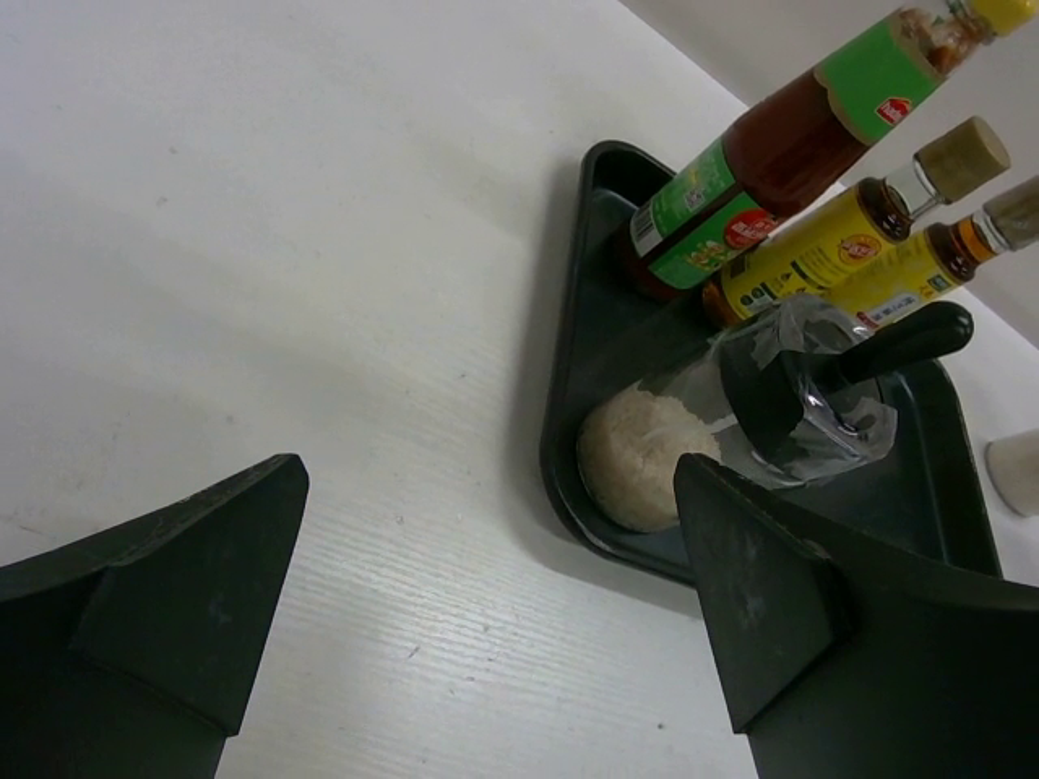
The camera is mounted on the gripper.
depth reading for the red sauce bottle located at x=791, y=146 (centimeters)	27
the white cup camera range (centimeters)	48
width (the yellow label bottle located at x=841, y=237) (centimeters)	4
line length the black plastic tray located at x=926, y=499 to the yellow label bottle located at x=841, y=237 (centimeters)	23
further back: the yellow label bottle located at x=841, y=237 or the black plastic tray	black plastic tray
